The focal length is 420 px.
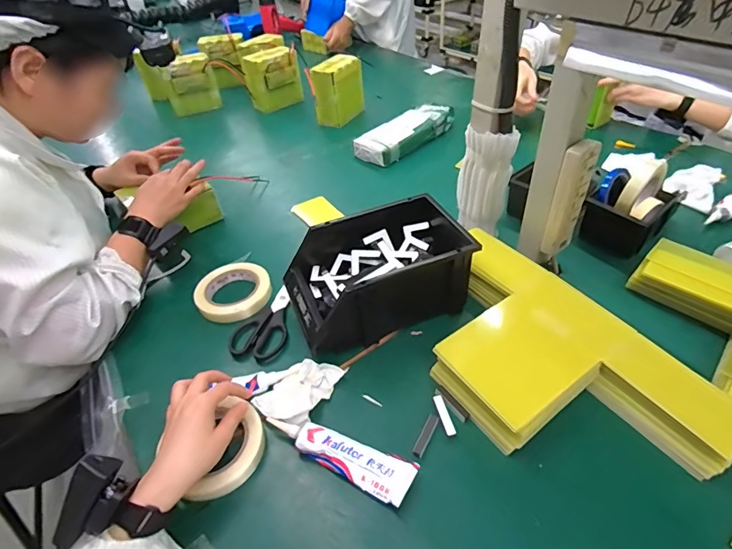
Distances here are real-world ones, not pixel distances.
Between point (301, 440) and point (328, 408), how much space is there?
63mm

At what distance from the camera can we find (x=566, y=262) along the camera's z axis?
2.221 ft

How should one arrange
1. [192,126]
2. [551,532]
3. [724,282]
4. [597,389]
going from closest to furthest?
[551,532] < [597,389] < [724,282] < [192,126]

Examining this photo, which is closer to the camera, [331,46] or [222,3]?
[331,46]

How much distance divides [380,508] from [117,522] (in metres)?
0.240

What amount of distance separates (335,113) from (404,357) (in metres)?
0.807

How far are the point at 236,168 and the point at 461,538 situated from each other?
916 millimetres

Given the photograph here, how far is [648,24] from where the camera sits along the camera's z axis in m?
0.321

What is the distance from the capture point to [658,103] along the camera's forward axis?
0.907 m

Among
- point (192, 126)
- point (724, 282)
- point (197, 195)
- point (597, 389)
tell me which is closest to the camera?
point (597, 389)

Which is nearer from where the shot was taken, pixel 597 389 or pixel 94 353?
pixel 597 389

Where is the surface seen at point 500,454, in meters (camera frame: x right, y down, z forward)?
(0.154, 0.204, 0.471)

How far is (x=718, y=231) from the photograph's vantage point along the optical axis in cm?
72.6

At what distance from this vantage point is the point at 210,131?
1294mm

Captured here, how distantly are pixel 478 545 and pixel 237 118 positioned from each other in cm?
127.5

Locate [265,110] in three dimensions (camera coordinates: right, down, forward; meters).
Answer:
(-0.302, -0.496, 1.280)

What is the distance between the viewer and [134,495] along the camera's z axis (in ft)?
1.284

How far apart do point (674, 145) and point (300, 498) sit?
3.463ft

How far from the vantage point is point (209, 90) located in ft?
4.285

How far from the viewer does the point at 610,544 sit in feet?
1.348

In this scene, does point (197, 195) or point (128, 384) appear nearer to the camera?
point (128, 384)

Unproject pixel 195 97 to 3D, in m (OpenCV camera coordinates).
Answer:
(-0.518, -0.542, 1.300)

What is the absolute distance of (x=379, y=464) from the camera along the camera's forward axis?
0.458 metres
